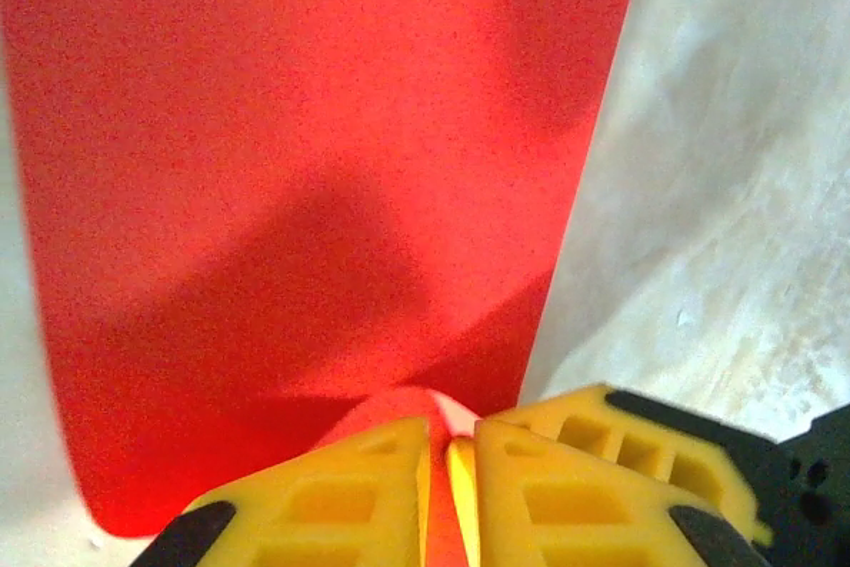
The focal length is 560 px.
The gap from the gripper tips to the paper at [316, 180] is around 4.9 cm.
